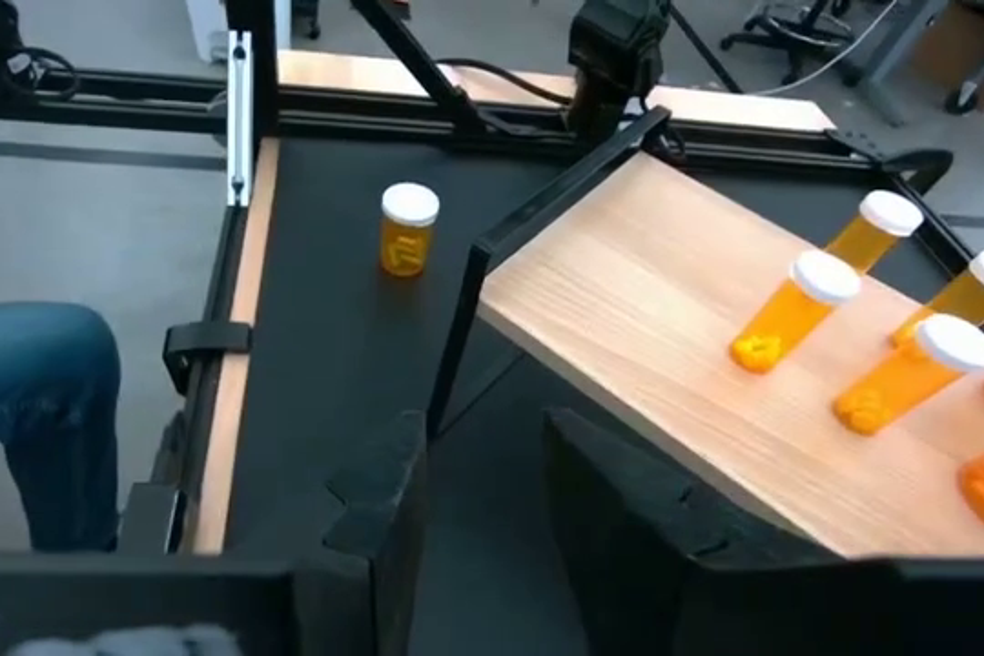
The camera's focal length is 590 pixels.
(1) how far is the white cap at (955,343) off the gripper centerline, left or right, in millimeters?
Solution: It's 201mm right.
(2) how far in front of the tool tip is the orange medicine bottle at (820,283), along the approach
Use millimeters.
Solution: Estimated 147mm.
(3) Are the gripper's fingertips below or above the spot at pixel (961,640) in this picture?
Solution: In the picture, the gripper's fingertips are above the spot at pixel (961,640).
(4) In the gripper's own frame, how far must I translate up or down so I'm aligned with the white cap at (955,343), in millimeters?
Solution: It's 31mm down.
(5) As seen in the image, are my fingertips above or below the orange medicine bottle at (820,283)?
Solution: The fingertips appear below the orange medicine bottle at (820,283) in the image.
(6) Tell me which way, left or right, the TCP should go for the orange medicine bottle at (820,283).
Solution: Should be right.
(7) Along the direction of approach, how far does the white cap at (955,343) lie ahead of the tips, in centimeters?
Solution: Approx. 12cm.
